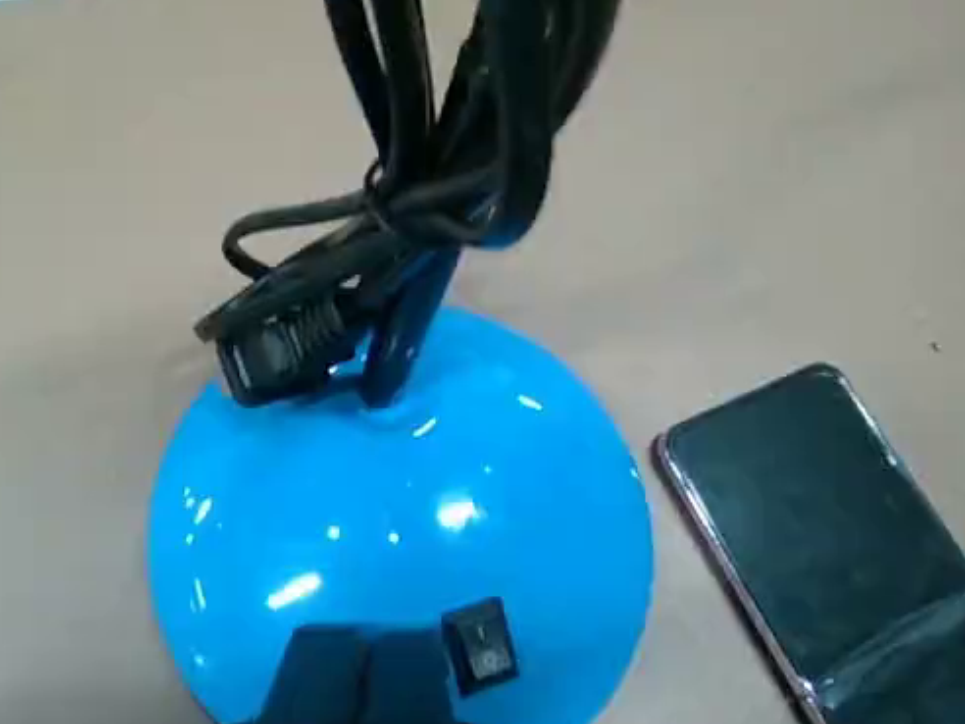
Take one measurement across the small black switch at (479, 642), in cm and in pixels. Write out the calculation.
True size: about 1.9 cm
Edge pixels: (469, 605), (491, 684)
Size in pixels = sqrt((491 - 469)^2 + (684 - 605)^2) = 82 px
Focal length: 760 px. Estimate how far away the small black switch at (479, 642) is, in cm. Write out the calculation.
Distance from the camera = focal length * true size / size in pixels = 760 * 1.9 / 82 = 17.6 cm
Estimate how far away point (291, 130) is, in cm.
25.9
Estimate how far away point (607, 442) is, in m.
0.224
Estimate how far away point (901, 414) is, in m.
0.256
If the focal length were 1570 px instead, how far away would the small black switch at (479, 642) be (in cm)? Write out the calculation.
Distance from the camera = focal length * true size / size in pixels = 1570 * 1.9 / 82 = 36.4 cm
